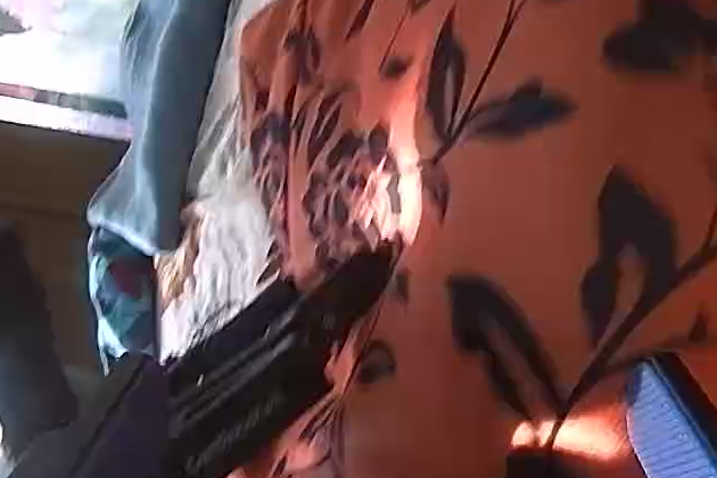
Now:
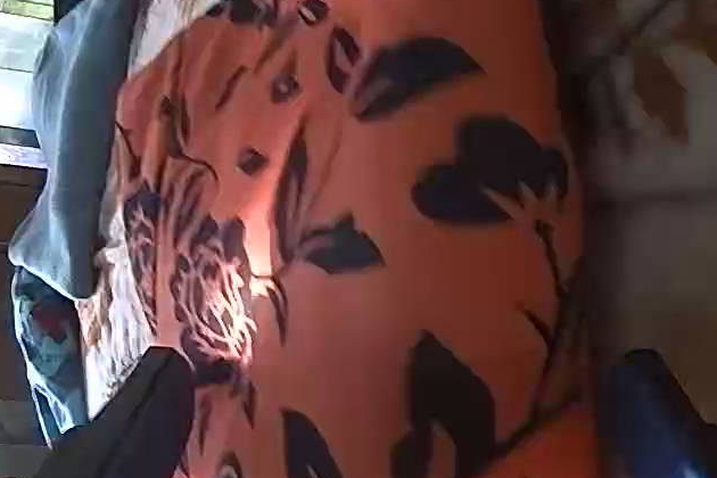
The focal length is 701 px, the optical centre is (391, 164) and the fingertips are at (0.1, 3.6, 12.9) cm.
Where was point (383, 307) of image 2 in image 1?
[571, 153]
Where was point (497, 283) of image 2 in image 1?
[678, 127]
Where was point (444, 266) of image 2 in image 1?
[631, 113]
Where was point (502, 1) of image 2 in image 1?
out of view
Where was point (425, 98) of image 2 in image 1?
out of view
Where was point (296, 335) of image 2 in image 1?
[460, 208]
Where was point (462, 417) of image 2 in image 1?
[651, 241]
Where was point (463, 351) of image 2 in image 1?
[649, 185]
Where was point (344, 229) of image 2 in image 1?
[524, 95]
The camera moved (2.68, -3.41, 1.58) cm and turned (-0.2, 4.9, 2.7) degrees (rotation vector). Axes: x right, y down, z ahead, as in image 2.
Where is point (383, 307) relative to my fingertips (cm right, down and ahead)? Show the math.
Same point in image 1: (571, 153)
Lens distortion: small
With the camera's turn undone = (571, 153) rotated by (0.2, -4.9, -2.7) degrees = (508, 144)
Parallax in y = 144 - 307 = -163 px
Pixels from centre = 144 - 164 = -20 px
Depth = (focal length × move down - pixels from centre × move ahead) / parallax = (701 × (-3.41) - (-20) × 1.58) / (-163) = (-2390.41 - (-31.6)) / (-163) = -2358.81 / (-163) = 14.5 cm
Right of the camera = (x - centre x) × depth / focal length = (383 - 391) × 14.5 / 701 = -0.2 cm
Down from the camera = (y - centre y) × depth / focal length = (307 - 164) × 14.5 / 701 = 3.0 cm
Offset = (right, down, depth) - fingertips = (-0.2, 3.0, 14.5) - (0.1, 3.6, 12.9) = (-0.3, -0.6, 1.6) cm
Between the fingers? no
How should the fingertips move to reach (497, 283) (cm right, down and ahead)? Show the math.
Same point in image 1: (678, 127)
Lens distortion: noticeable, but triangulation still works here
With the camera's turn undone = (678, 127) rotated by (0.2, -4.9, -2.7) degrees = (608, 114)
Parallax in y = 114 - 283 = -169 px
Pixels from centre = 114 - 164 = -50 px
Depth = (focal length × move down - pixels from centre × move ahead) / parallax = (701 × (-3.41) - (-50) × 1.58) / (-169) = (-2390.41 - (-79)) / (-169) = -2311.41 / (-169) = 13.7 cm
Right of the camera = (x - centre x) × depth / focal length = (497 - 391) × 13.7 / 701 = 2.1 cm
Down from the camera = (y - centre y) × depth / focal length = (283 - 164) × 13.7 / 701 = 2.3 cm
Offset = (right, down, depth) - fingertips = (2.1, 2.3, 13.7) - (0.1, 3.6, 12.9) = (2.0, -1.3, 0.8) cm
Between the fingers? maybe
